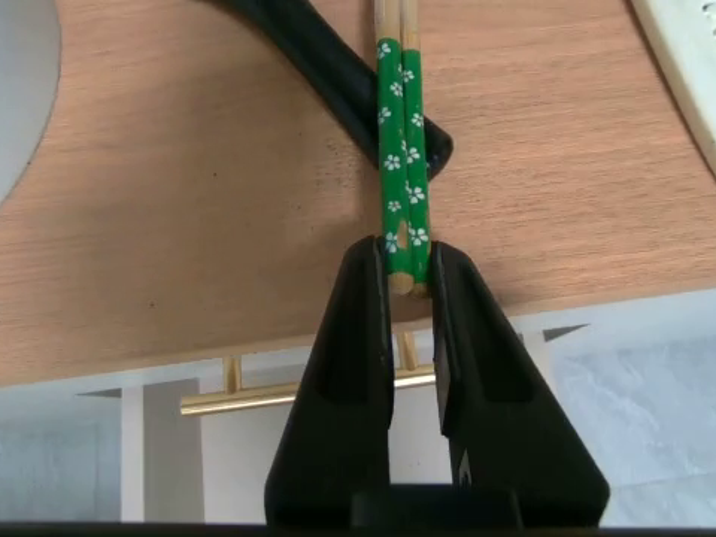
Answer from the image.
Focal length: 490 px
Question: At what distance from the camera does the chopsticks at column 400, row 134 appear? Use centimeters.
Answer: 14.9 centimeters

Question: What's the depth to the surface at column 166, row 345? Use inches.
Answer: 6.0 inches

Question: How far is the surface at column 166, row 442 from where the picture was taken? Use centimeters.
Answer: 44.5 centimeters

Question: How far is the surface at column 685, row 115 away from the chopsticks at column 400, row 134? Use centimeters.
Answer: 10.5 centimeters

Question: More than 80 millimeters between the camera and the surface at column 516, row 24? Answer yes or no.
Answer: yes

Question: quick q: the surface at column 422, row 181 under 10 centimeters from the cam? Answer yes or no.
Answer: no

